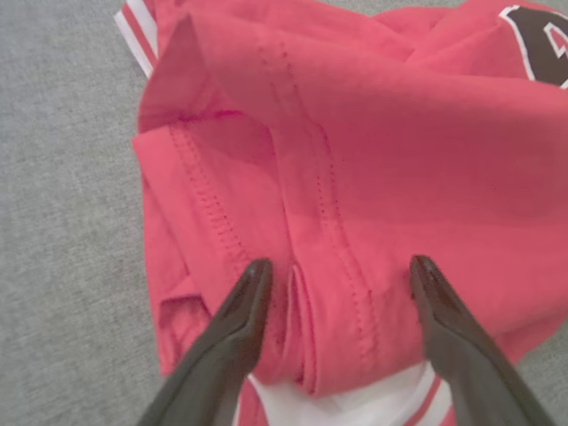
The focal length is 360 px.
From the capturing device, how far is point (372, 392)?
9.8 cm

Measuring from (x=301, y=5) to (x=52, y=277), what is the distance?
0.449 feet

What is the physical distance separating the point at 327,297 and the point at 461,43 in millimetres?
109

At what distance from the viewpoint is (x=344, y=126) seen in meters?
0.099

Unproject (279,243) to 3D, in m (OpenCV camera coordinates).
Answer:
(-0.001, 0.009, 0.108)

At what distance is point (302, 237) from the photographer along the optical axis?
0.343 feet

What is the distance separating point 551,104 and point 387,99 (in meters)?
0.048

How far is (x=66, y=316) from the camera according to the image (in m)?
0.115

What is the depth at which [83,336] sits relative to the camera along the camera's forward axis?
11.3cm

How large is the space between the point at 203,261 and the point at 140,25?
101mm

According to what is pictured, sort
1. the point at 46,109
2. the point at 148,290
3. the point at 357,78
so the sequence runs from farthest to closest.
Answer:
the point at 46,109 → the point at 148,290 → the point at 357,78

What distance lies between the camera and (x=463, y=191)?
0.108m

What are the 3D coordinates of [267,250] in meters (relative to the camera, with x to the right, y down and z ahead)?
(-0.005, 0.011, 0.107)

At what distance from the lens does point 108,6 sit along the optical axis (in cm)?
17.6

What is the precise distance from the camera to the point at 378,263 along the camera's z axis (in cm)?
10.1

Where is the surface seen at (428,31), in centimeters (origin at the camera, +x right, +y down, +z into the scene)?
(6.8, -8.6, 16.3)

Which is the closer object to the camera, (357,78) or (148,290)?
(357,78)

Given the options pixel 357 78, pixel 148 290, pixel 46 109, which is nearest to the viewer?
pixel 357 78

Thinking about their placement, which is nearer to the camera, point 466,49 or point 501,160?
point 501,160

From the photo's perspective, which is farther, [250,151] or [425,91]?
[250,151]

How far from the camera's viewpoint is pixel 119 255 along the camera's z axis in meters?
0.124

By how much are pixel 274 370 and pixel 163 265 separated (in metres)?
0.047

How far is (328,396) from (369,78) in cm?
8.7
